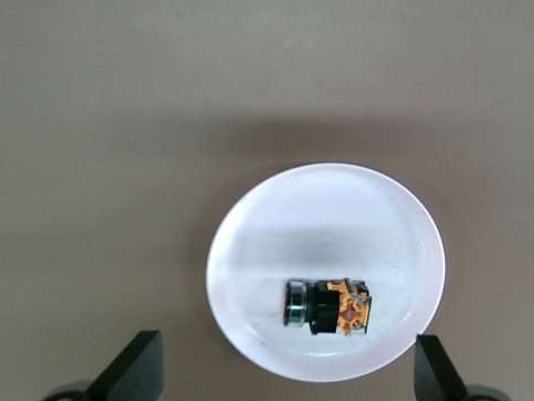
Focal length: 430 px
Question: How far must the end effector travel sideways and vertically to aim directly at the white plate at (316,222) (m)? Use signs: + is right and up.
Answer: +0.009, +0.012

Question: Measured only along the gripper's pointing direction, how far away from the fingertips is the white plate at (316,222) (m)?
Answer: 0.178

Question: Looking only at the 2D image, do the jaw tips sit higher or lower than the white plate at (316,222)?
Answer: lower

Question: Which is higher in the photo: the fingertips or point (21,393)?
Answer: the fingertips

